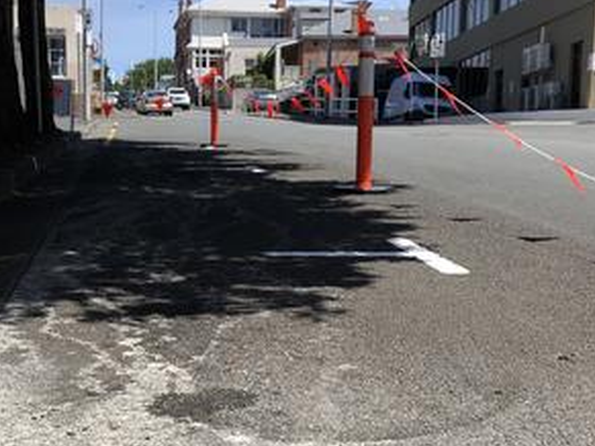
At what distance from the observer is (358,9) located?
11.7m

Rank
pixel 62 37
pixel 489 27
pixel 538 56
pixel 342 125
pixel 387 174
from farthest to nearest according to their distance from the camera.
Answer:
pixel 62 37
pixel 489 27
pixel 538 56
pixel 342 125
pixel 387 174

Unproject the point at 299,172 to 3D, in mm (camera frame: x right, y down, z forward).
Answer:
(18, -686, 14636)

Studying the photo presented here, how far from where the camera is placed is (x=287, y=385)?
15.0 ft

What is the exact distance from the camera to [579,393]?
14.9ft

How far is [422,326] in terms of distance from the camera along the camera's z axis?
5.70 meters

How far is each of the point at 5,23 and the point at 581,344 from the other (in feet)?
47.9

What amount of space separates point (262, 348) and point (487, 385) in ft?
3.73

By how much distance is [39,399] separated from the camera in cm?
430

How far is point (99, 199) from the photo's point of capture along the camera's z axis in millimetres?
11701

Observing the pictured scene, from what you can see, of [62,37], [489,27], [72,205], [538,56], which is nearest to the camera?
[72,205]

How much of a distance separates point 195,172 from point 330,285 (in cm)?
835

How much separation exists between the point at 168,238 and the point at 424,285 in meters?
2.72

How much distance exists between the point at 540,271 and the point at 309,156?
10945 millimetres

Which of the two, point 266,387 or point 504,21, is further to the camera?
point 504,21

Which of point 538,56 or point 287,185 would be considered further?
point 538,56

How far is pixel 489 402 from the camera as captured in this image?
4401 millimetres

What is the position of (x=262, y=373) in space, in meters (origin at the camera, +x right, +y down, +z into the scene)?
(-0.16, 0.68, 4.76)

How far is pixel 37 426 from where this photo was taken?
397cm

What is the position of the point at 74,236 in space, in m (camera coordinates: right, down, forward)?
(-1.91, 0.11, 8.93)

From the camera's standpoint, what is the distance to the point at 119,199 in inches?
457

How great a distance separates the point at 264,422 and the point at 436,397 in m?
0.78

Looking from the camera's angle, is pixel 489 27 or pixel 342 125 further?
pixel 489 27
